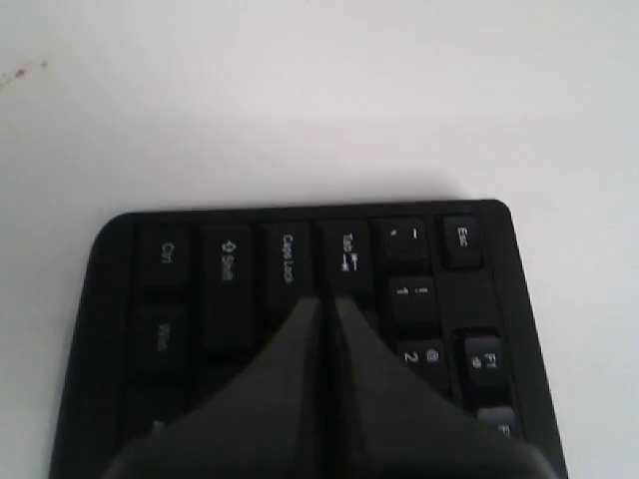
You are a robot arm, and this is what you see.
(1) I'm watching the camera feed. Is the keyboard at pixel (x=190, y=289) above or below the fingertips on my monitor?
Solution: Above
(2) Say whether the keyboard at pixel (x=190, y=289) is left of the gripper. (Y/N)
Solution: Y
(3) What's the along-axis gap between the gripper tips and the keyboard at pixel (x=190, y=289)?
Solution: Roughly 34 mm
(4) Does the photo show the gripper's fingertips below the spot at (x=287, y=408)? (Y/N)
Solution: N
